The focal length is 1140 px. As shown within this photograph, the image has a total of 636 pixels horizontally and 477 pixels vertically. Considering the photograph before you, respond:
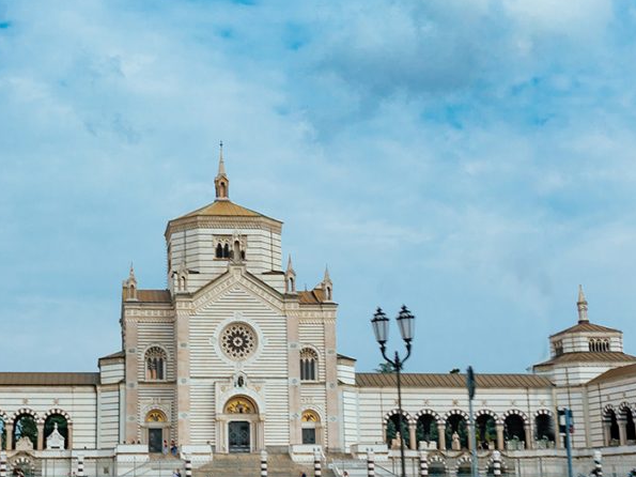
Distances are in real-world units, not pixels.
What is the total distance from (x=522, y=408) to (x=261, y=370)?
60.3ft

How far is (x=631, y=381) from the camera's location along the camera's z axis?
67.5m

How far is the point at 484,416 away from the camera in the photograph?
75.4 meters

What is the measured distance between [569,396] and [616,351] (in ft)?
20.2

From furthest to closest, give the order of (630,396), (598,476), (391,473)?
(630,396), (391,473), (598,476)

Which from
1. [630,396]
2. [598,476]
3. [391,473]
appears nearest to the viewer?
[598,476]

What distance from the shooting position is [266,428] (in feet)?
205

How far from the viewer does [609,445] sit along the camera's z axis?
6854cm

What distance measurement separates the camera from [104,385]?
211ft

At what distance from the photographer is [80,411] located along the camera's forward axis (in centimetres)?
6481

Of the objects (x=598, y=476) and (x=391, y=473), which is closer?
(x=598, y=476)

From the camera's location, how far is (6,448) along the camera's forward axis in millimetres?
64946

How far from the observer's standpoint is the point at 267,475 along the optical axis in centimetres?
5414

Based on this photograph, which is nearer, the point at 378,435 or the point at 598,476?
the point at 598,476

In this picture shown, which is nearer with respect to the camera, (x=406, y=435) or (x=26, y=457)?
(x=26, y=457)

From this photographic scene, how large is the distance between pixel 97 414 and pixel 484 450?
73.4 ft

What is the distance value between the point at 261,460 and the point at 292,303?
14.4 m

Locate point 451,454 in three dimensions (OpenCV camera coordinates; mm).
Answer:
(7471, 12054, 63395)

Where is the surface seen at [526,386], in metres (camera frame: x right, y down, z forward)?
(13.35, 9.50, 72.27)

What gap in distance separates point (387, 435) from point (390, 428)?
5.42ft

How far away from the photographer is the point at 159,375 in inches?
2524

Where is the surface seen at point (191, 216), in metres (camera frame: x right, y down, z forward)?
(-7.49, -1.31, 68.53)

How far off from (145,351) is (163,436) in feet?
16.2
